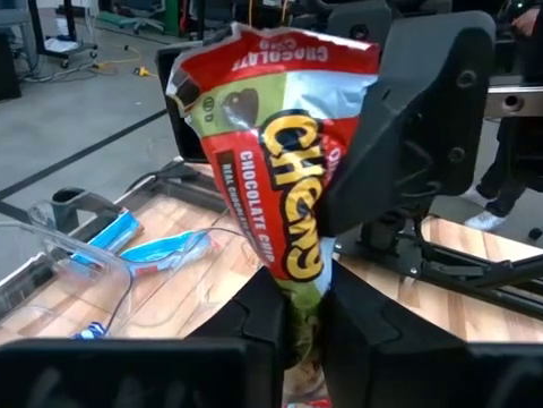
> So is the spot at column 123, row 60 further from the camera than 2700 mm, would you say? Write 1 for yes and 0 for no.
1
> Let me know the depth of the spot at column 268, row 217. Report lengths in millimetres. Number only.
74
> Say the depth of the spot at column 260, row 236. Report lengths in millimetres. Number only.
76
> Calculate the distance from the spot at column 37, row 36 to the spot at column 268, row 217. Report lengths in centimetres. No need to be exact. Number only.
412
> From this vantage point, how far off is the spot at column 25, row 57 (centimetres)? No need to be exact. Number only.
315
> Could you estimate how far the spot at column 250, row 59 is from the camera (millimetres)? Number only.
71
